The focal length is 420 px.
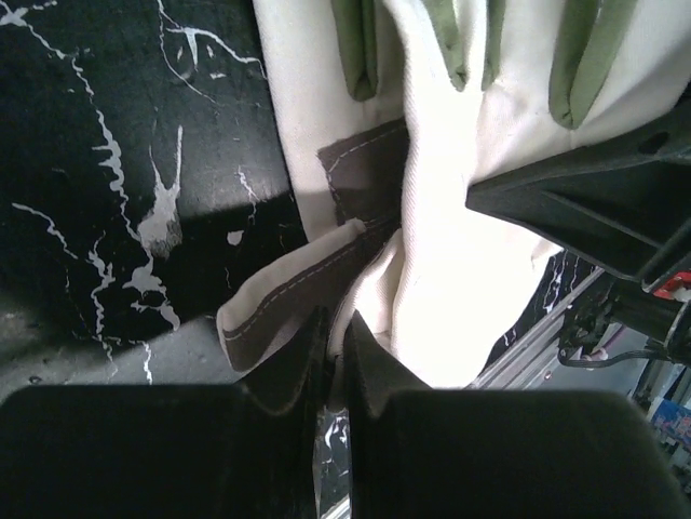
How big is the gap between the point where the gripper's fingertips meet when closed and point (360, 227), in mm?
35

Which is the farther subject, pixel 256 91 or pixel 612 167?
pixel 612 167

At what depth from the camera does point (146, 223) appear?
0.121 metres

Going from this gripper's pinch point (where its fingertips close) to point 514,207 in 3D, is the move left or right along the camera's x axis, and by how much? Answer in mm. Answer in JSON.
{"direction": "right", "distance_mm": 81}

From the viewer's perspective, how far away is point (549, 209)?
18.4 cm

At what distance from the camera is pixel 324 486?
239mm

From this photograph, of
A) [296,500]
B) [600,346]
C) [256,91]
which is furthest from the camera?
[600,346]

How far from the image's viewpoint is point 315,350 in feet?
0.343

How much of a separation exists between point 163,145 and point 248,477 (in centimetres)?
10.1

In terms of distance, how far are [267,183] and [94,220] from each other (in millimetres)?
53

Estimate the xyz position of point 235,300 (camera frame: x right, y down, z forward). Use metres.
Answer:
(-0.032, 0.012, 0.135)

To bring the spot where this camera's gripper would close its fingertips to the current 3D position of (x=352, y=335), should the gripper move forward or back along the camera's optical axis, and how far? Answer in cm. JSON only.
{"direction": "back", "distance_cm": 3.6}

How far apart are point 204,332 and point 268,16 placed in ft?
0.334

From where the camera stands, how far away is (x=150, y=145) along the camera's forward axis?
11.4cm

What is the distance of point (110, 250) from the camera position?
118 millimetres

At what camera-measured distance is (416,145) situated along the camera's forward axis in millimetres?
121

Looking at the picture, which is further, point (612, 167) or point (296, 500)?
point (612, 167)

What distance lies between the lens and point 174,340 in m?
0.142

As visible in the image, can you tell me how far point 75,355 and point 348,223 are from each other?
0.322 feet

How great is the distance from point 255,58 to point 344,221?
65 millimetres

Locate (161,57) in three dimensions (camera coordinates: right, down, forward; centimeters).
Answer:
(-4.5, -5.3, 10.7)

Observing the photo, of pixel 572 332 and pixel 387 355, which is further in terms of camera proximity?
pixel 572 332

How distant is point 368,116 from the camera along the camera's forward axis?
0.148 m

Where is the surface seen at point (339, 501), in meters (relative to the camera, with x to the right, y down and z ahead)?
(0.001, 0.145, 0.257)

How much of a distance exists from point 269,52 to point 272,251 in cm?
6.5

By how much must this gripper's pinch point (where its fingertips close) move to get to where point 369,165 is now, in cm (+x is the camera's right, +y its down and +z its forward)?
(1.3, -5.5, 0.8)

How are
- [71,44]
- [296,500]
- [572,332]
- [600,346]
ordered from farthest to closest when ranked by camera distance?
[600,346] → [572,332] → [71,44] → [296,500]
